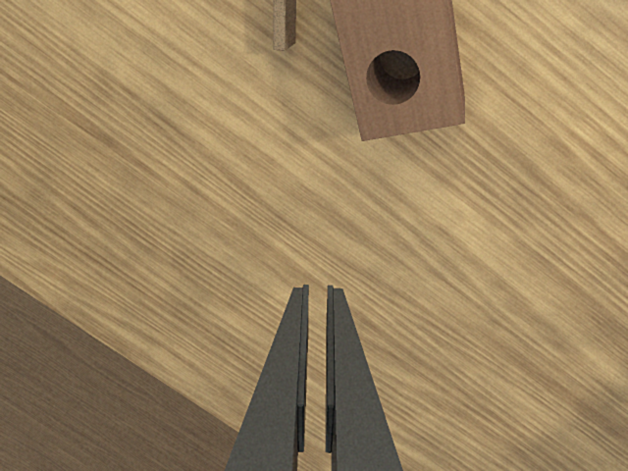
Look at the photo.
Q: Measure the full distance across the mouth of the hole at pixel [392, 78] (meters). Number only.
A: 0.036
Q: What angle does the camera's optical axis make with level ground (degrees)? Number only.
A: 57
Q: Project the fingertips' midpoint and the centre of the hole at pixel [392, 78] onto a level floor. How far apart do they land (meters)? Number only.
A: 0.012
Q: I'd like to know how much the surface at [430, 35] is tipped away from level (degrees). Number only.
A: 0
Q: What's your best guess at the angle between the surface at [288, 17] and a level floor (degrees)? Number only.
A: 89
